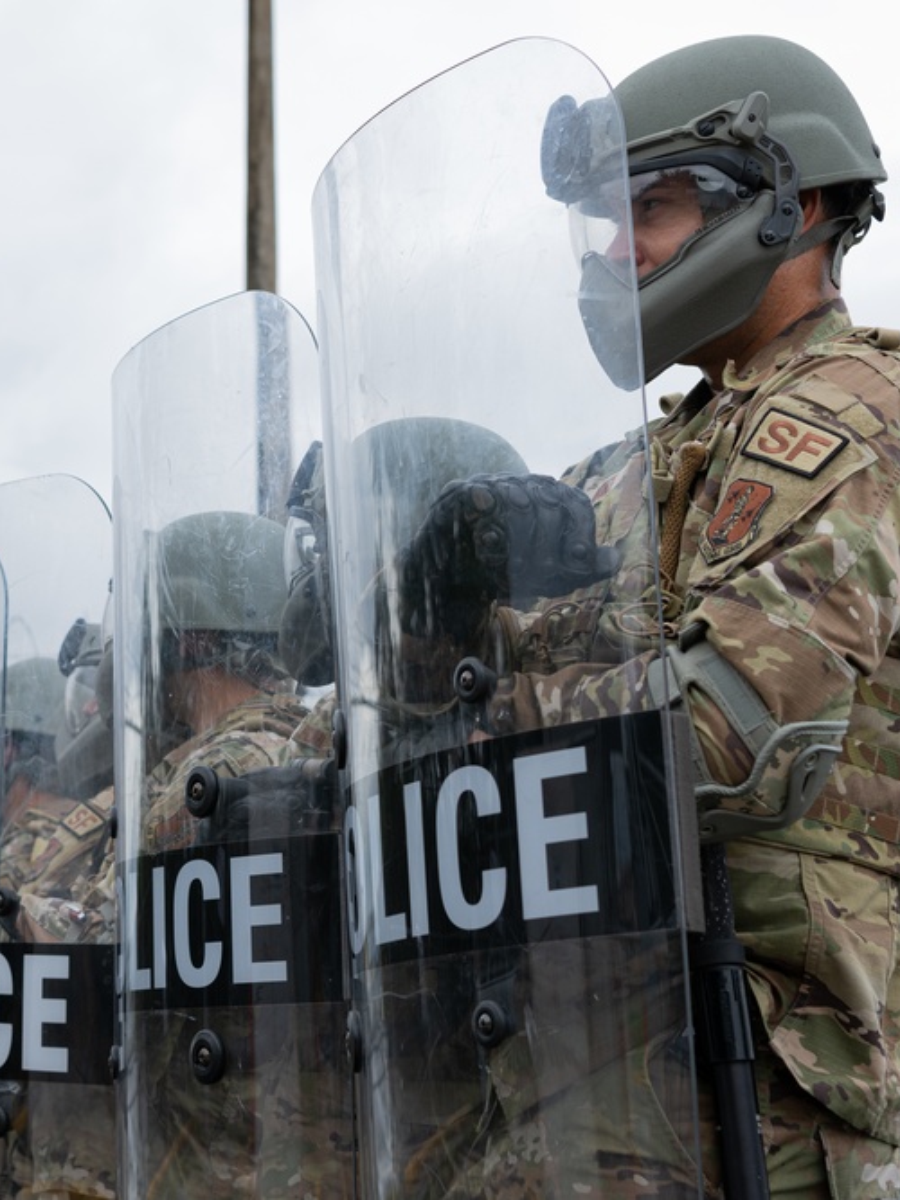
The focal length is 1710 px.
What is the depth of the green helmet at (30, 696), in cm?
327.0
